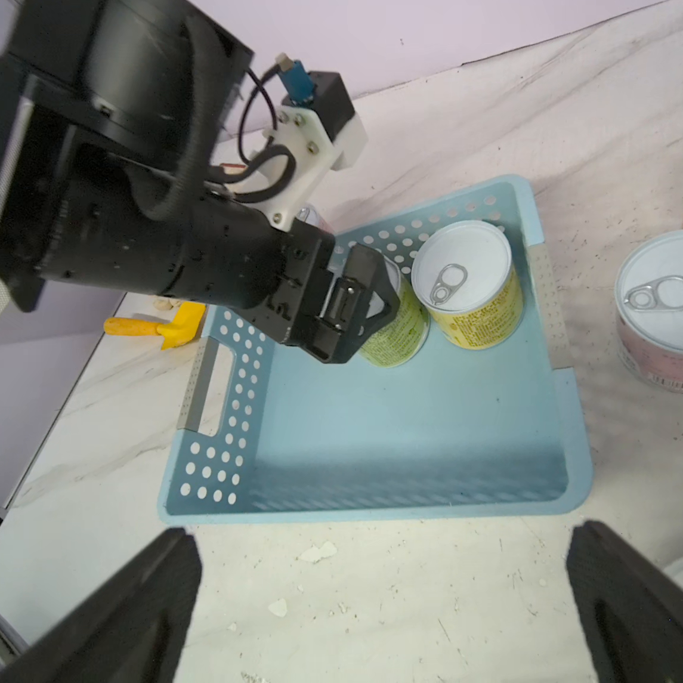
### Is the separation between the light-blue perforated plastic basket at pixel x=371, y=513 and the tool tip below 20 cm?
Yep

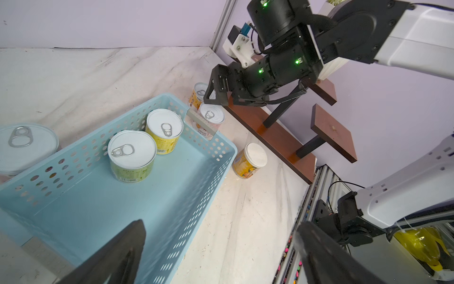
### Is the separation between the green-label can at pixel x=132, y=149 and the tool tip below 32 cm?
Yep

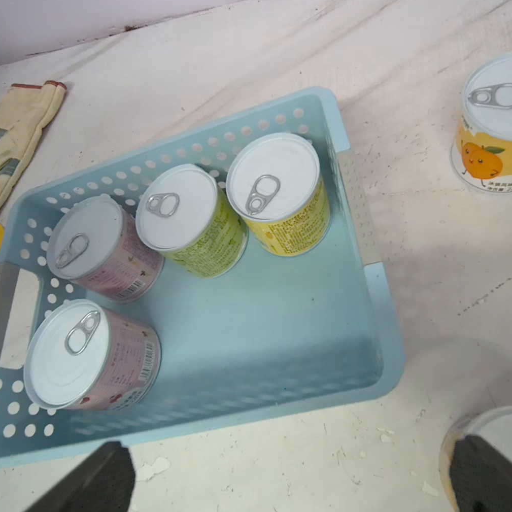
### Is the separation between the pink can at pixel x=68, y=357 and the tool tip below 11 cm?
Nope

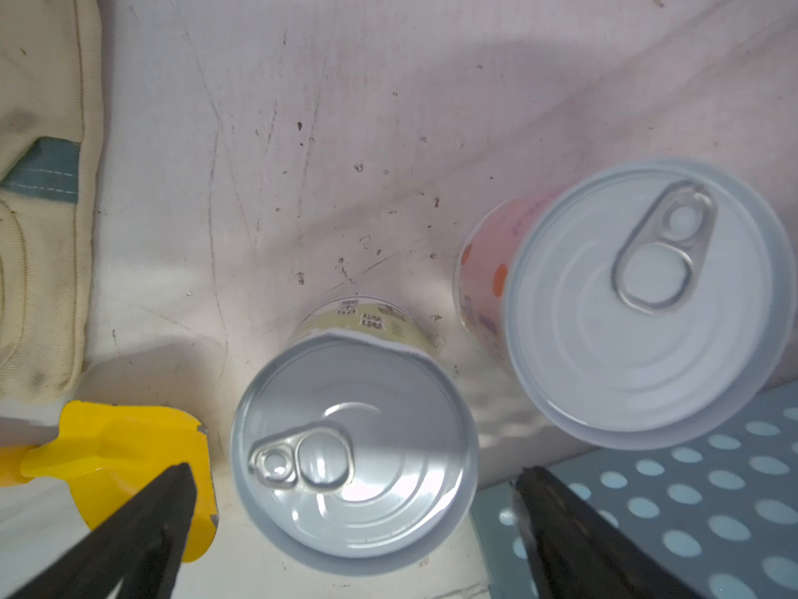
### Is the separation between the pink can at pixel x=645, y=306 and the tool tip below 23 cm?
Yep

